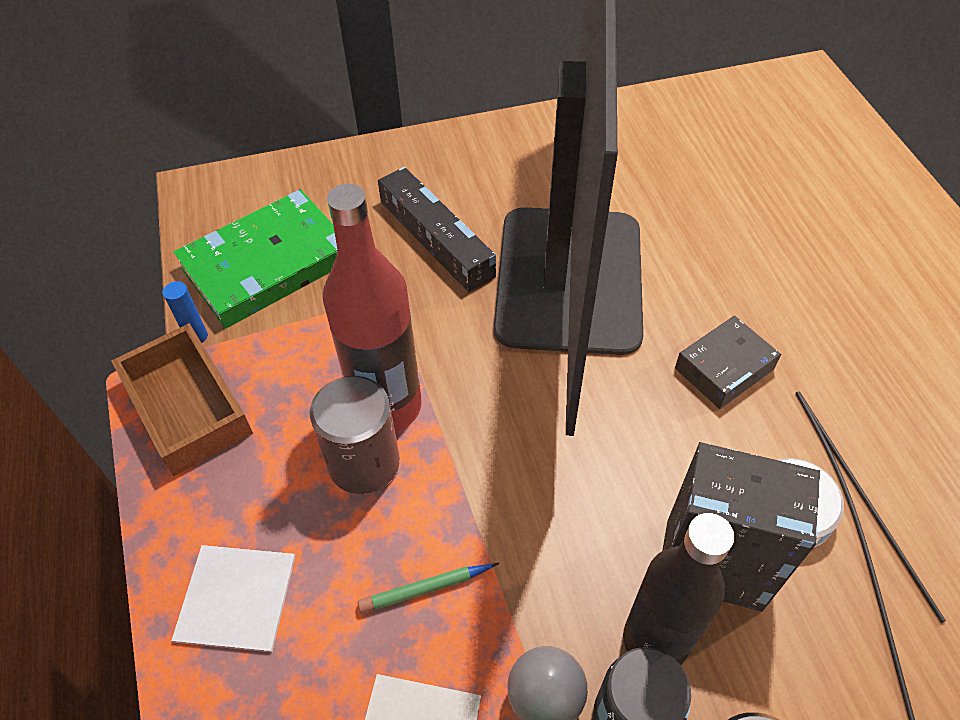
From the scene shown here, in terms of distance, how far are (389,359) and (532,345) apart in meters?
0.21

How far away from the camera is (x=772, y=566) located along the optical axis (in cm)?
67.9

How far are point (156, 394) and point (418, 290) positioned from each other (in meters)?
0.32

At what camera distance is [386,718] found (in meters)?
0.70

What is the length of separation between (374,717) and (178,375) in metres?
0.43

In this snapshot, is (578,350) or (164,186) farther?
(164,186)

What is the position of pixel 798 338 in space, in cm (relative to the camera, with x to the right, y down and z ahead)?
(36.2, -2.4, 93.8)

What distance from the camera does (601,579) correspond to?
77.7 centimetres

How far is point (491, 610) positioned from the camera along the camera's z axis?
2.493 feet

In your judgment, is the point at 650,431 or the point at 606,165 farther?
the point at 650,431

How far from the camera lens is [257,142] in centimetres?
247.0

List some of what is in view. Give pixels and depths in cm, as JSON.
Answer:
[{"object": "bottle", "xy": [370, 308], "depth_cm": 71.3}, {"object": "tile", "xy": [235, 599], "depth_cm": 76.4}]

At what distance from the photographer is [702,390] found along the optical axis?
2.926 ft

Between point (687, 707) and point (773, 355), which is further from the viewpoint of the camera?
point (773, 355)

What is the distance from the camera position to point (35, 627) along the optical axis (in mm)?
1211

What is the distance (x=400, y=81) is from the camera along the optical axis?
8.638 feet

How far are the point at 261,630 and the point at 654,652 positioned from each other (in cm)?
35.0

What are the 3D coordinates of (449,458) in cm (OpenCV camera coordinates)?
(-3.2, 10.2, 85.3)
